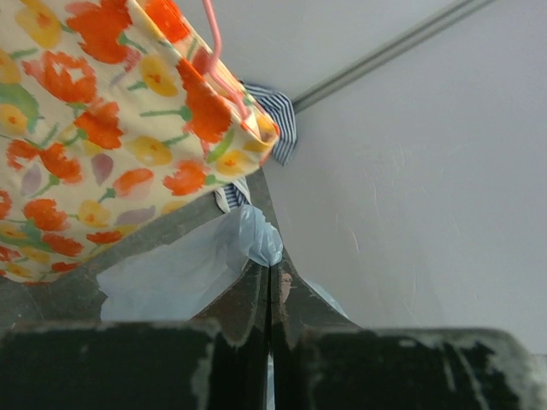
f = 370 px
### Pick the nearer of the spot at pixel column 398, row 81 and the spot at pixel column 510, row 330.
The spot at pixel column 510, row 330.

### Need the farther of the spot at pixel column 246, row 197 and the spot at pixel column 321, row 394 from the camera.
The spot at pixel column 246, row 197.

### Tell me: the spot at pixel column 484, row 164 or the spot at pixel column 36, row 128, which is nearer the camera?
The spot at pixel column 36, row 128.

### How far back from the lens is the spot at pixel column 531, row 55? No need to be exact.
638 mm.

### What is the distance between the spot at pixel column 321, row 394 and the spot at pixel column 398, row 81, measured point to point? No need to be exact.
840 mm.

### what is distance between the spot at pixel column 484, row 164 and the spot at pixel column 531, row 55
No need to be exact.
199 mm.

